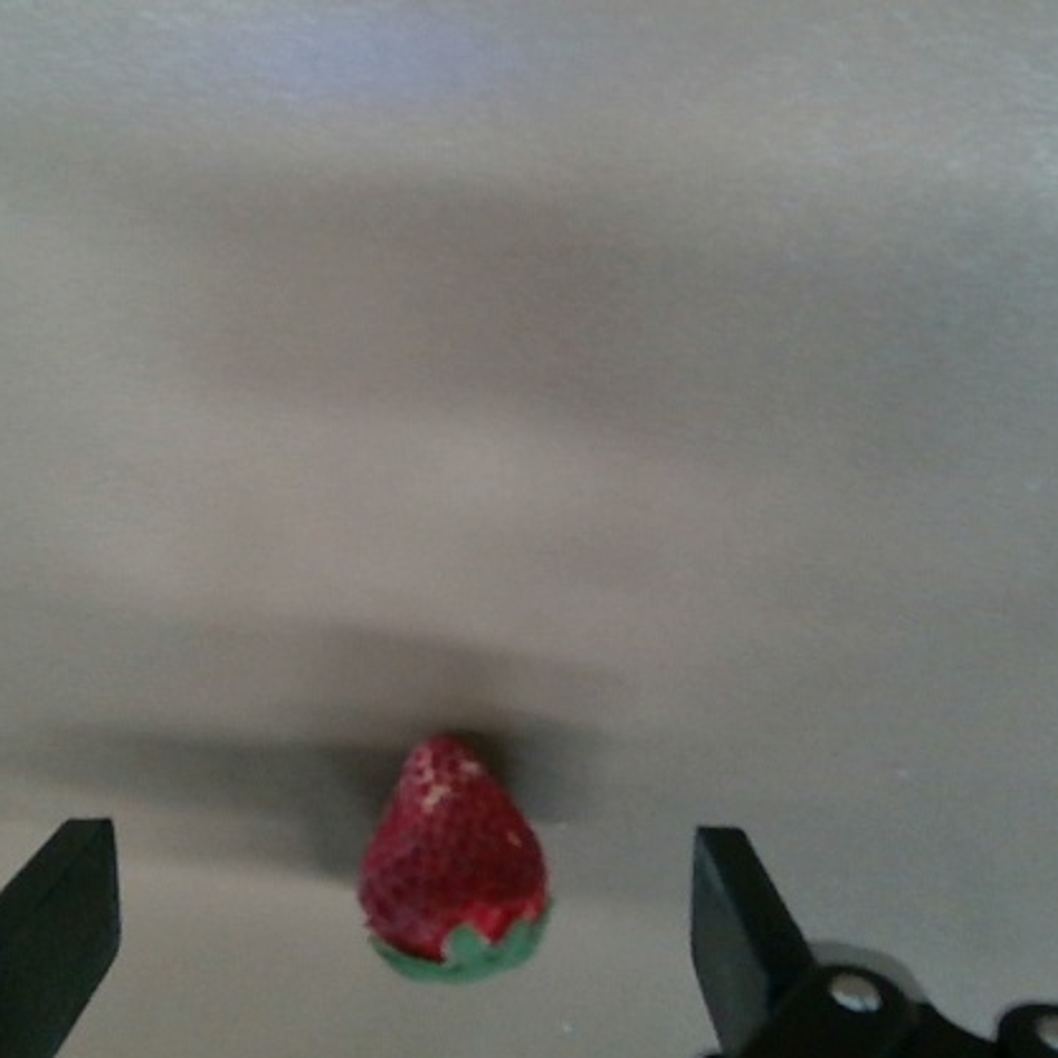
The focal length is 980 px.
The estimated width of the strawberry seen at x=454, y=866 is 0.029 meters.
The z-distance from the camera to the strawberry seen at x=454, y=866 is 0.148 meters.
